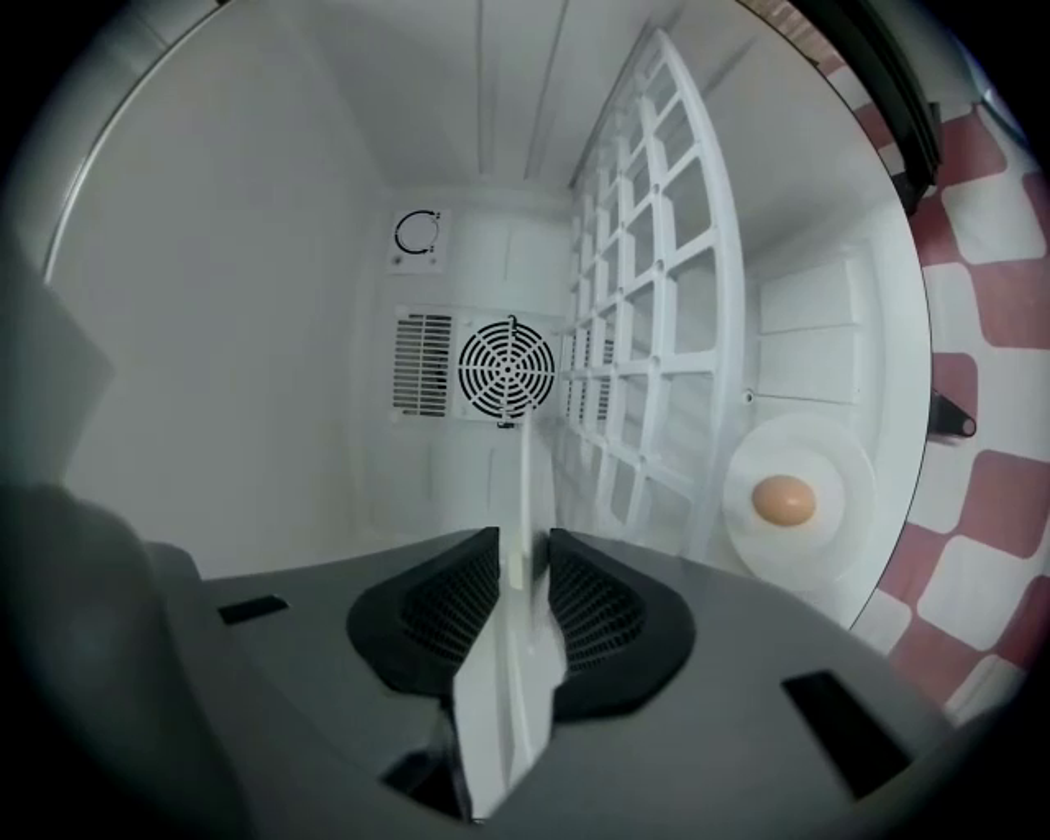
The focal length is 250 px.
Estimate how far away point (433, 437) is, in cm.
20.2
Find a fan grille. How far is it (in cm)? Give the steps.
Position in the image: (504, 363)
Endpoints: (472, 336), (540, 405)
Span in the image = √((540 − 472)² + (405 − 336)²) = 97 px
Actual span ≈ 7.7 cm
Depth = focal length × actual span ÷ span in the image = 250 × 7.7 ÷ 97 = 19.8 cm
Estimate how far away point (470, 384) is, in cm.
19.4
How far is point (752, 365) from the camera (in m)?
0.203
